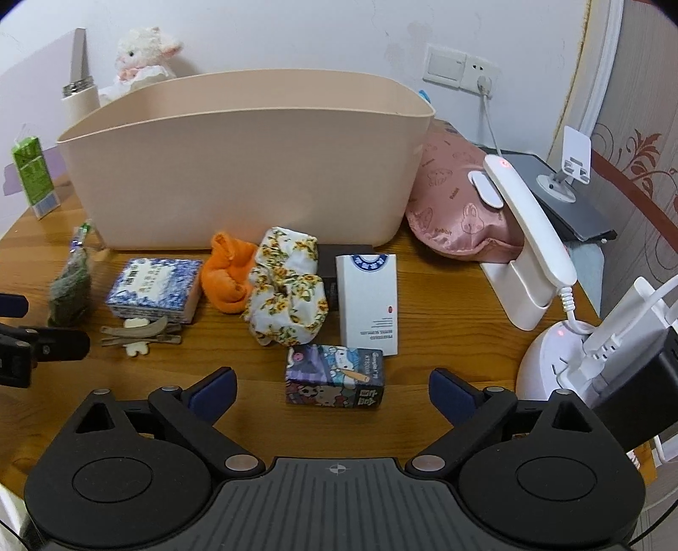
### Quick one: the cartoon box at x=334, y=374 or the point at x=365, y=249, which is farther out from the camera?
the point at x=365, y=249

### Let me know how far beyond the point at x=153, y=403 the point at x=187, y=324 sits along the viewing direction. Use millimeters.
119 mm

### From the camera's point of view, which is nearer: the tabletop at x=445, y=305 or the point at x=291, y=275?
the point at x=291, y=275

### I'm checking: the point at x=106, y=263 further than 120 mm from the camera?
yes

